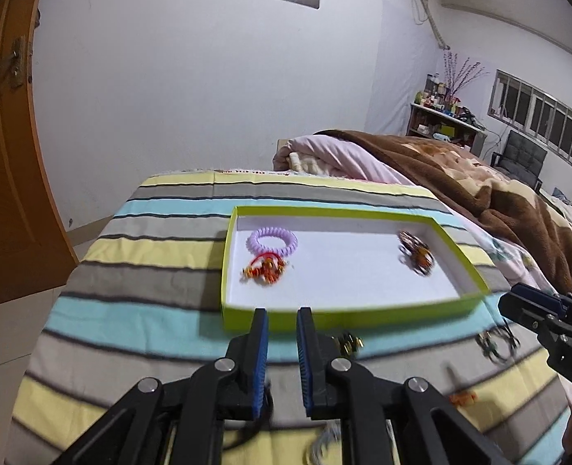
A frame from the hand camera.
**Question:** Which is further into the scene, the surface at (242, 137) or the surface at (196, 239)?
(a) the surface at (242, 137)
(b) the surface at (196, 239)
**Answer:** (a) the surface at (242, 137)

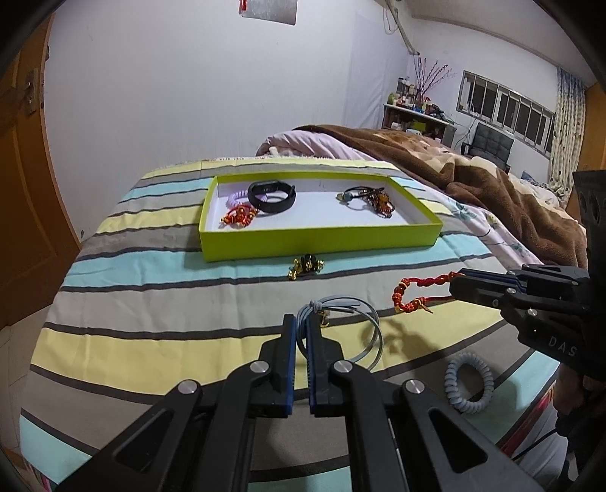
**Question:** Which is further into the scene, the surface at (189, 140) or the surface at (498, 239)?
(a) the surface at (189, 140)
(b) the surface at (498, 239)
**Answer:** (a) the surface at (189, 140)

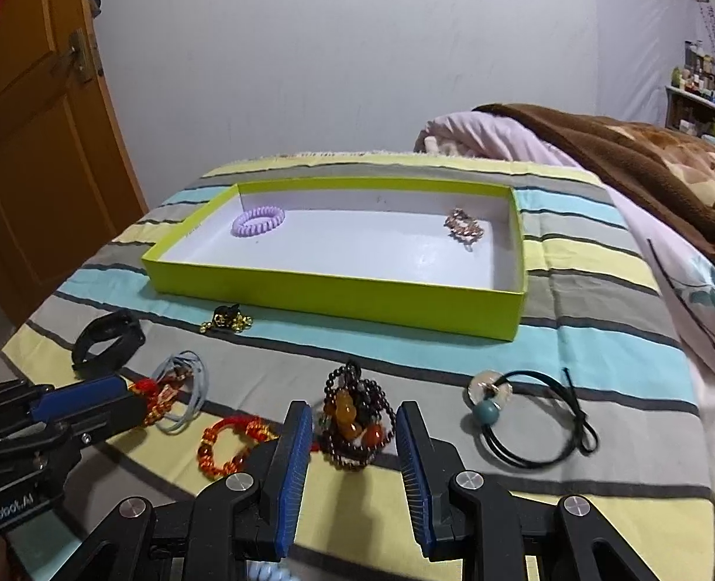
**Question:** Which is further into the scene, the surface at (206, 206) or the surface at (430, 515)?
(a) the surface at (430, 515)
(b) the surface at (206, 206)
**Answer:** (b) the surface at (206, 206)

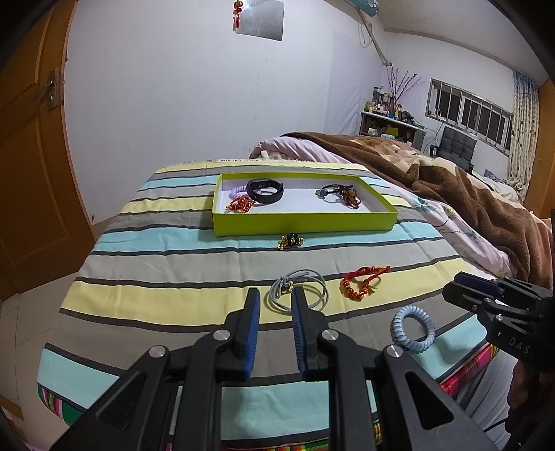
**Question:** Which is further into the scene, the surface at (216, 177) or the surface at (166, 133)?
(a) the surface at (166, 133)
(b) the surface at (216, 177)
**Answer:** (a) the surface at (166, 133)

